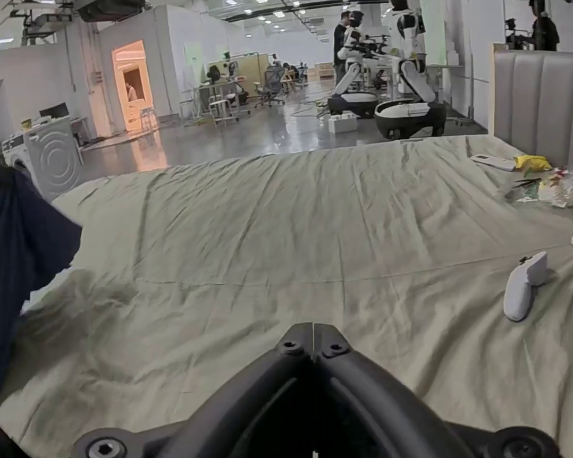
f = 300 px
what depth is the spot at pixel (491, 408) at
Give it in metres. Tell me briefly. 0.24 m from the camera.
Figure out the depth difference between the spot at pixel (120, 11) and the closer spot at pixel (356, 99)
Give it in metres. Tell me briefly. Estimated 1.60 m.
How far does the camera sit from the spot at pixel (320, 22) in metres? Tell me briefly. Roughly 6.32 m from the viewpoint.
How far back from the lens is the spot at pixel (477, 313) in metres? Tell me briefly. Depth: 0.35 m.
